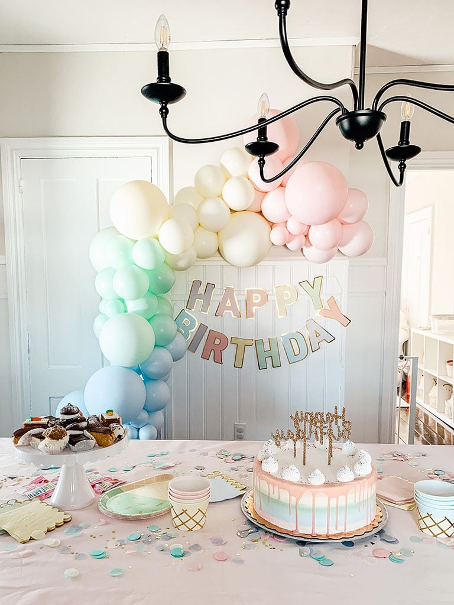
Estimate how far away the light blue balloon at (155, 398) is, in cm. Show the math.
Edges: (155, 380), (155, 412)
Actual size ≈ 16.6 cm
Size in pixels = 412 - 380 = 32 px
Focal length ≈ 510 px
Distance from the camera = focal length × actual size / size in pixels = 510 × 16.6 / 32 = 264.6 cm
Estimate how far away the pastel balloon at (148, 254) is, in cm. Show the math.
Edges: (131, 254), (165, 254)
Actual size ≈ 16.2 cm
Size in pixels = 165 - 131 = 34 px
Distance from the camera = focal length × actual size / size in pixels = 510 × 16.2 / 34 = 243.0 cm
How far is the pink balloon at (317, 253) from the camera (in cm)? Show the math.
Edges: (301, 250), (336, 253)
Actual size ≈ 19.5 cm
Size in pixels = √((336 - 301)² + (253 - 250)²) = 35 px
Distance from the camera = focal length × actual size / size in pixels = 510 × 19.5 / 35 = 284.1 cm
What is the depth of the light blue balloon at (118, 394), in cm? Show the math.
Edges: (83, 394), (146, 394)
Actual size ≈ 29.6 cm
Size in pixels = 146 - 83 = 63 px
Distance from the camera = focal length × actual size / size in pixels = 510 × 29.6 / 63 = 239.6 cm
